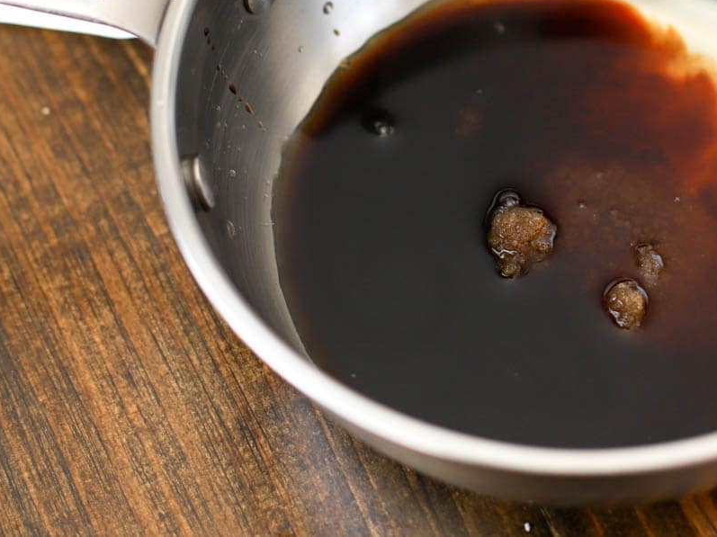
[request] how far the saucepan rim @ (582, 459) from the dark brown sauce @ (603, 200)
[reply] 0.089 m
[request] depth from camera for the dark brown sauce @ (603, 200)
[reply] 0.405 m
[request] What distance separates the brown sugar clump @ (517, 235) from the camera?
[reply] 0.395 m
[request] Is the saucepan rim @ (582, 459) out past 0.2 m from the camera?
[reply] yep
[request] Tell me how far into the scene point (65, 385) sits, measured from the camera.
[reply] 0.384 m
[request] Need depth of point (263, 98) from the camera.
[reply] 0.412 m
